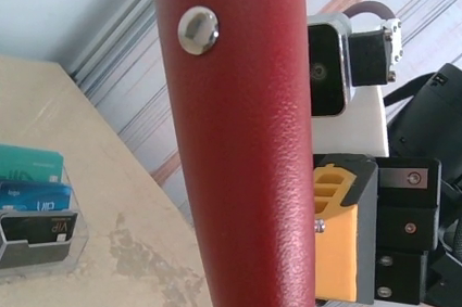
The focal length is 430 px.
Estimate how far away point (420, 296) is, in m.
0.192
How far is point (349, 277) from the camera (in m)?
0.145
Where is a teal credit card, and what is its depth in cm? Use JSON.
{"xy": [7, 162], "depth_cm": 42.5}
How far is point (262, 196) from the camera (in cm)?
6.1
